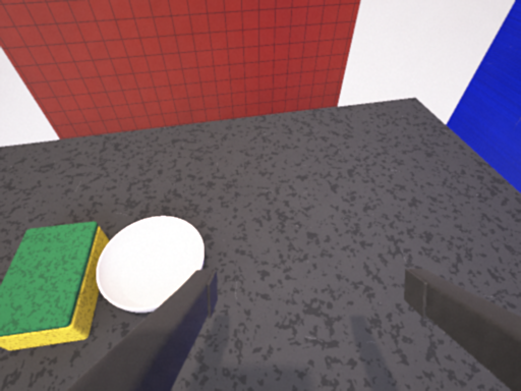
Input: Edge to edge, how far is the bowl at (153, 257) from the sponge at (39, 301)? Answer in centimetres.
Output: 0.7
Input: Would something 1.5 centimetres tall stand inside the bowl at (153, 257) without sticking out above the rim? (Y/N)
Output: Y
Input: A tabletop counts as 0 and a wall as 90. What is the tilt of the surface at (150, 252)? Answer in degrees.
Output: 0
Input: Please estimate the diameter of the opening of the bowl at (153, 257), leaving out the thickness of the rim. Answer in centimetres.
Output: 8.6
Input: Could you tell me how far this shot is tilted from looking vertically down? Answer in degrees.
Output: 42
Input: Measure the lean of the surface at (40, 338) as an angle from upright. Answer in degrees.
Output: 1
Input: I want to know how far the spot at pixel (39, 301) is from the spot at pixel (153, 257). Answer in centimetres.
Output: 8.8
